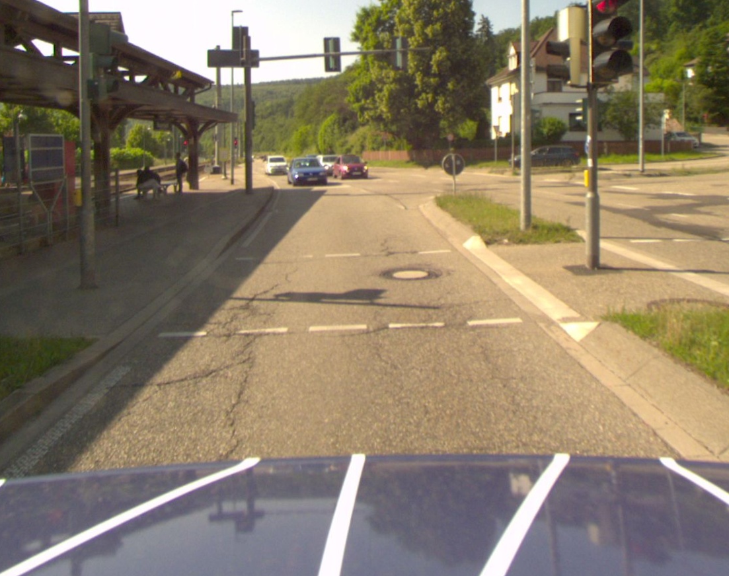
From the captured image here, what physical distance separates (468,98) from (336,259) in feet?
125

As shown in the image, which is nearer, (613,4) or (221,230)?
(613,4)

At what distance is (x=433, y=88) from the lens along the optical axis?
144 ft

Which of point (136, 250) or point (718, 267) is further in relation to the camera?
point (136, 250)

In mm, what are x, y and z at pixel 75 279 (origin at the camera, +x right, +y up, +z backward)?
(-4120, 151, -8727)

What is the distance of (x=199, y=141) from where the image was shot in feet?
86.2

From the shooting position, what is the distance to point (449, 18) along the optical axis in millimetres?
44289

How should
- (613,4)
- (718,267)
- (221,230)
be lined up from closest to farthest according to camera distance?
(613,4) → (718,267) → (221,230)

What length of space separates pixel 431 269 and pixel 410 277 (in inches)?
26.0

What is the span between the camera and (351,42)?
167ft

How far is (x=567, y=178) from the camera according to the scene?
31554 millimetres

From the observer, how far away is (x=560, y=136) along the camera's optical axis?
139 ft

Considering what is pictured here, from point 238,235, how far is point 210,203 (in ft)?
28.7

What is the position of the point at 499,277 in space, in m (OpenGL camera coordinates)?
(1.80, 0.17, -8.20)

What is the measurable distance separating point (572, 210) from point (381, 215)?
16.8 feet

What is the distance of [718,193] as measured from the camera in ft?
64.6

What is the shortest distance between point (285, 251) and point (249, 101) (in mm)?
13637

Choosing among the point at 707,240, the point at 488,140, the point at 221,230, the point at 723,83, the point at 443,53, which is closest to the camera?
the point at 707,240

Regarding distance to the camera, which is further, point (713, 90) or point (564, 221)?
point (713, 90)

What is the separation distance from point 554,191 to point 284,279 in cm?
1702

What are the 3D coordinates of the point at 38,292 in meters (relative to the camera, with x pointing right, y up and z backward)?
(-4.28, -0.02, -8.06)

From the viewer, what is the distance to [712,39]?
66794 mm

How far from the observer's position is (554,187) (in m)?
24.9
